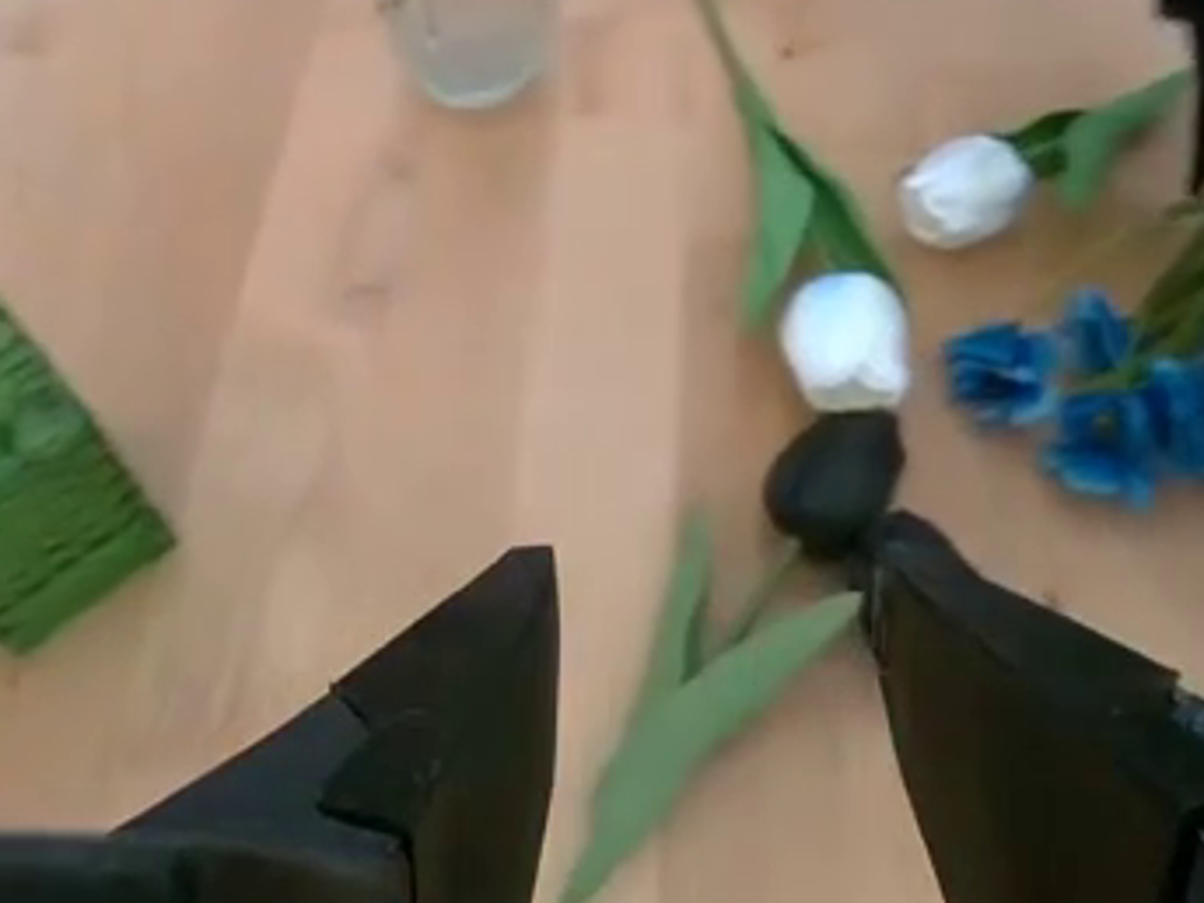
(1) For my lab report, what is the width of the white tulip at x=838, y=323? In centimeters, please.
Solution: Probably around 3.5 cm.
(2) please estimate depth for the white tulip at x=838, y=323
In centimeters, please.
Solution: It's roughly 33.0 cm from the lens.
